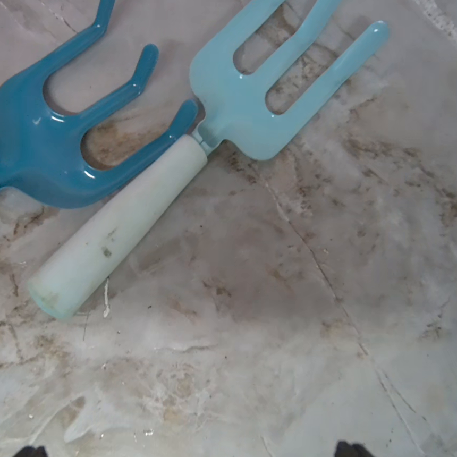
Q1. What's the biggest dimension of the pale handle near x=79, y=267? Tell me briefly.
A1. In real life, the pale handle near x=79, y=267 is about 101 mm long.

